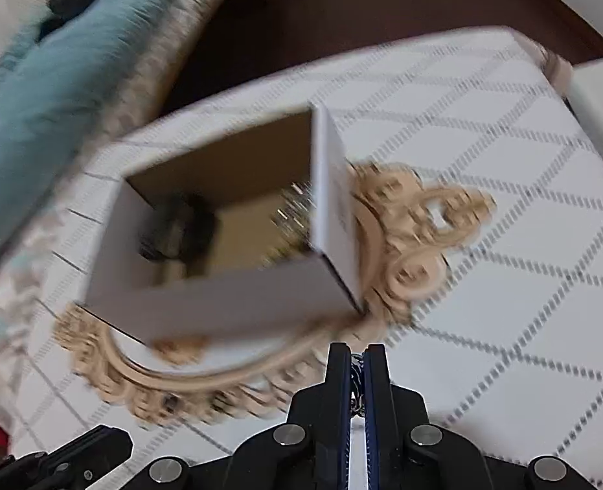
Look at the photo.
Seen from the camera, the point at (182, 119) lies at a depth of 18.3 in.
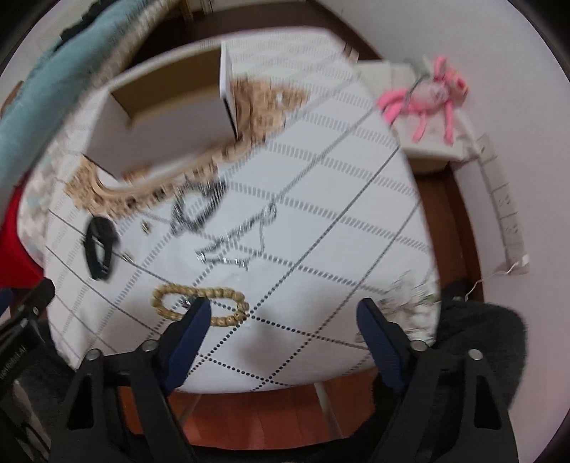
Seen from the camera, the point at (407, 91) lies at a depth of 20.0 in.
